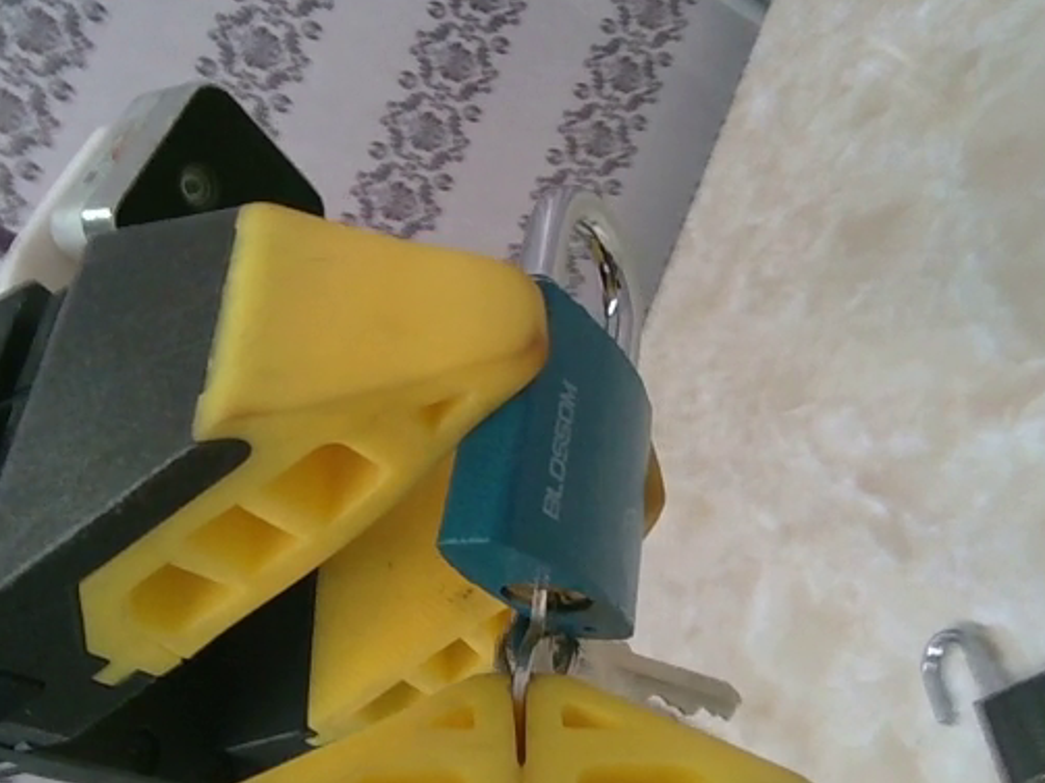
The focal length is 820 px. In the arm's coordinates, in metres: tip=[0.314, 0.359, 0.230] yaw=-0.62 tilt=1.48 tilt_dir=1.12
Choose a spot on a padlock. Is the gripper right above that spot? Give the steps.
Padlock: pixel (545, 499)
Going straight down, the gripper lands at: (517, 718)
Offset right in the image: about 0.020 m
Offset up in the image: about 0.014 m
Image right, in the arm's axes = (cos(yaw), sin(yaw)) = (cos(-0.62), sin(-0.62)) = (0.814, -0.581)
Image up, in the arm's axes = (-sin(yaw), cos(yaw)) = (0.581, 0.814)
Move = offset right * image right + offset up * image up = 0.020 * (0.814, -0.581) + 0.014 * (0.581, 0.814) = (0.024, 0.000) m
New position = tip + move = (0.314, 0.359) + (0.024, 0.000) = (0.338, 0.359) m
Length of the move = sqrt(0.024^2 + 0.000^2) = 0.024 m
Lined up (within 0.02 m)? 0.024 >= 0.02, so no
